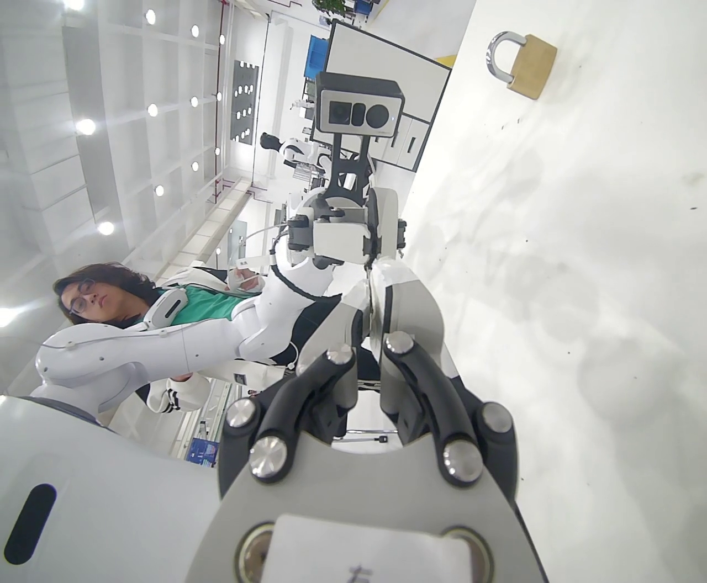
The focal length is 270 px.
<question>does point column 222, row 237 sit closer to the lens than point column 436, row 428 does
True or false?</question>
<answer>false</answer>
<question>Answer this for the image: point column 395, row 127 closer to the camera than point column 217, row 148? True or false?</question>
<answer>true</answer>
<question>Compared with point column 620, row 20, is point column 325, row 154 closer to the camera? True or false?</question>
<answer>false</answer>
